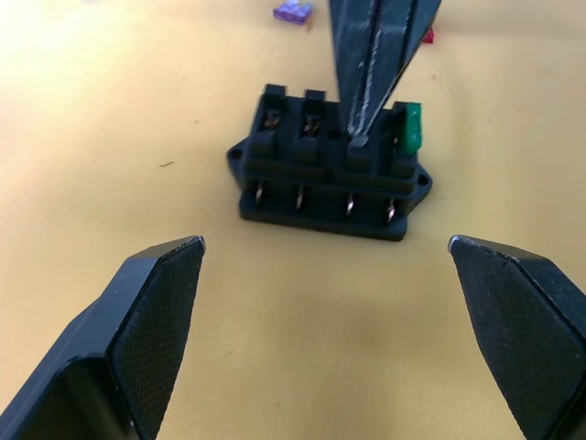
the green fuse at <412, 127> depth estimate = 4.6 inches
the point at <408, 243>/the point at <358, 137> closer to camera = The point at <358, 137>
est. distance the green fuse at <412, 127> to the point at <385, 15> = 1.4 inches
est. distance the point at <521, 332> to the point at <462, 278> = 1.0 inches
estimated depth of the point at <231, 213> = 5.9 inches
